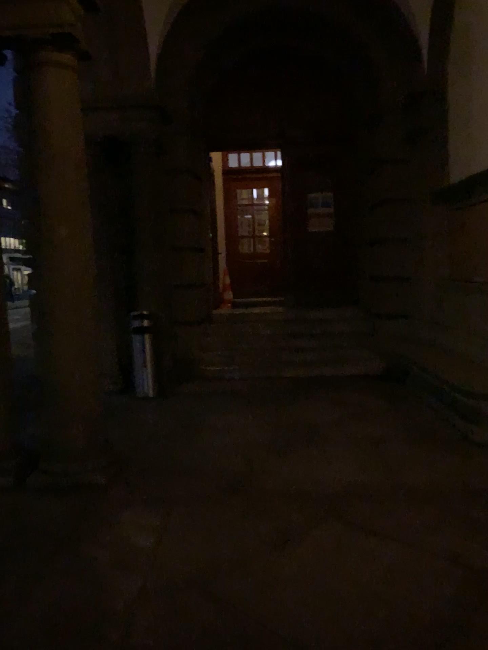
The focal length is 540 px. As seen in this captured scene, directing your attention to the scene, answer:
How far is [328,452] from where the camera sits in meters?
4.24

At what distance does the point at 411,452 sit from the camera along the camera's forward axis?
4.14 meters

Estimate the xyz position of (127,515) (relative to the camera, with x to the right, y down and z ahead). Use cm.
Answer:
(-70, 120, 330)

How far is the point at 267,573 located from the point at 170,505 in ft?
3.24

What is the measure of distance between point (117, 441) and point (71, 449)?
82 centimetres

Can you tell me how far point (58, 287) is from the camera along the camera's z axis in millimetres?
3746

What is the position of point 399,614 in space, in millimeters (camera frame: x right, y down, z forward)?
(655, 1246, 2281)

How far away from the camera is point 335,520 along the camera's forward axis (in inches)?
123

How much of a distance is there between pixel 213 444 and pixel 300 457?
78 centimetres

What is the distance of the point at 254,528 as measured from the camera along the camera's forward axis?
309 centimetres

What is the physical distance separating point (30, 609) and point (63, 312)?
192 centimetres

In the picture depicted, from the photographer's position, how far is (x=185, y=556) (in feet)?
9.24

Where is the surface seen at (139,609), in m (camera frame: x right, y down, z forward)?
(-0.45, 1.28, 2.39)

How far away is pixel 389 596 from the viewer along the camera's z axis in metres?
2.41

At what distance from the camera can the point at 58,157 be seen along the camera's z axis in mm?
3676

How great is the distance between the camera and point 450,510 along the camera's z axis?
10.5 ft

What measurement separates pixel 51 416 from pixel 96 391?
14.2 inches
